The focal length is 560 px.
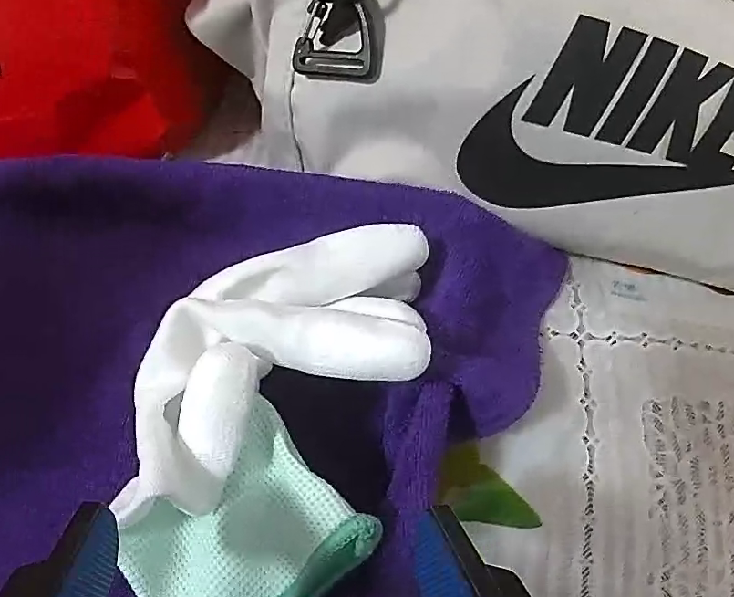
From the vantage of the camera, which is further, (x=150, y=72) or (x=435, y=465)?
(x=150, y=72)

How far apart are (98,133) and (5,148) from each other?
0.190 ft

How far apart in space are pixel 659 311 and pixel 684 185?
2.21 inches

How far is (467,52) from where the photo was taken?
0.174m

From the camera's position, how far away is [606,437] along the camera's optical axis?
0.596 feet

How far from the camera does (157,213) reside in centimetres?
22.6

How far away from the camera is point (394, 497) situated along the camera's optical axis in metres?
0.137

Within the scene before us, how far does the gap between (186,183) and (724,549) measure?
0.248m

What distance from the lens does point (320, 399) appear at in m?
0.172

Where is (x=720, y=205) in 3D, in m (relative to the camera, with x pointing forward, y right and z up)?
(0.183, 0.137, 0.039)

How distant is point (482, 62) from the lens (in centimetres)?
17.5

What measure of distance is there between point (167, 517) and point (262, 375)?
4.8cm

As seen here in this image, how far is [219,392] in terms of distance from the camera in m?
0.145

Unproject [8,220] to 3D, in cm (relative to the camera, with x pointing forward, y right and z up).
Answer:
(23.8, -17.6, 4.5)

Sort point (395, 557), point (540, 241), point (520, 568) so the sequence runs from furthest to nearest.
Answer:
point (540, 241), point (520, 568), point (395, 557)

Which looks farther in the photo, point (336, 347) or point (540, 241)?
point (540, 241)

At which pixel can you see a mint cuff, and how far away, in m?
(263, 424), 0.149 m

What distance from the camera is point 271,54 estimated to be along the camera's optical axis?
0.205 metres
